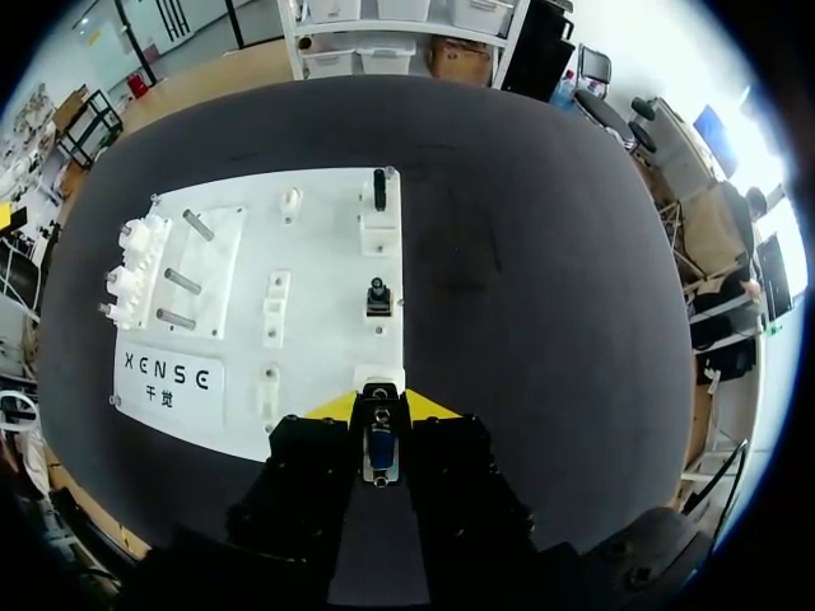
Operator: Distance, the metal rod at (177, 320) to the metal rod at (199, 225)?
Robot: 3.1 in
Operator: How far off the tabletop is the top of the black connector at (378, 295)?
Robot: 1.4 in
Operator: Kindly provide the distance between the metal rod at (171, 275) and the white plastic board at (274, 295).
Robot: 3.3 in
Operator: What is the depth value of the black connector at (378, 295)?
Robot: 6.7 in
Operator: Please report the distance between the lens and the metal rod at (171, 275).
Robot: 5.6 in
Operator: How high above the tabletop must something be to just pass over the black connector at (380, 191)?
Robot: 2.3 in
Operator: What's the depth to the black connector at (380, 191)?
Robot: 6.9 in
